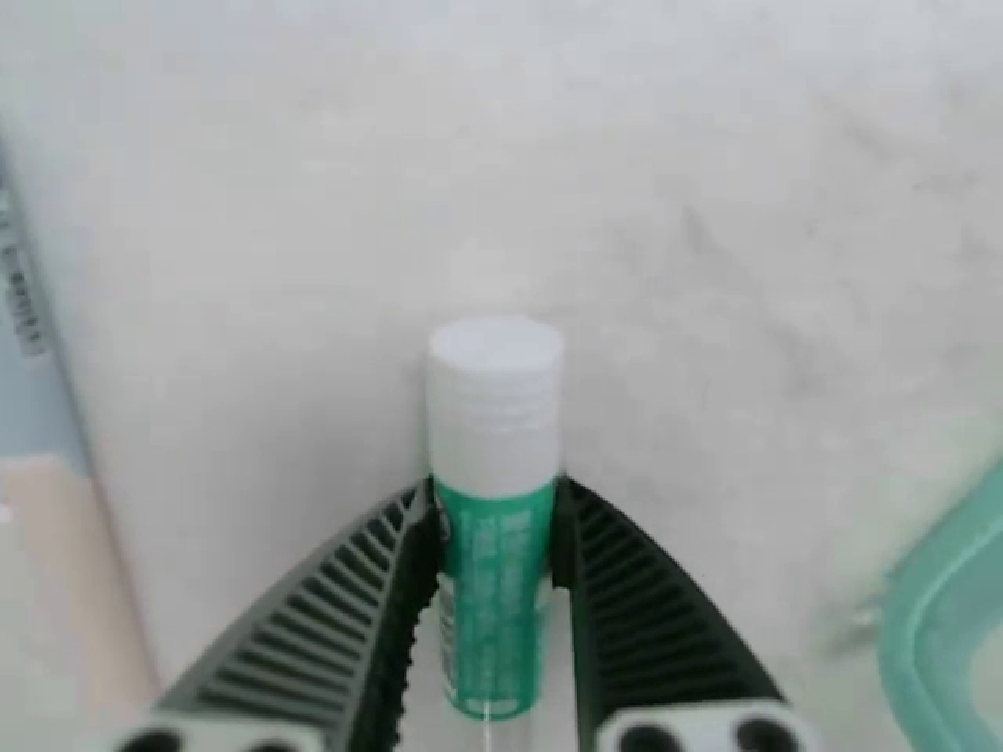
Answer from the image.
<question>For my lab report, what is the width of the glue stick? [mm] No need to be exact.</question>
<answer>18 millimeters</answer>
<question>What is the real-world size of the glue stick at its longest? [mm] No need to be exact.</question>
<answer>73 millimeters</answer>
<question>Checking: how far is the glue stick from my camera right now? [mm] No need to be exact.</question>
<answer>110 millimeters</answer>
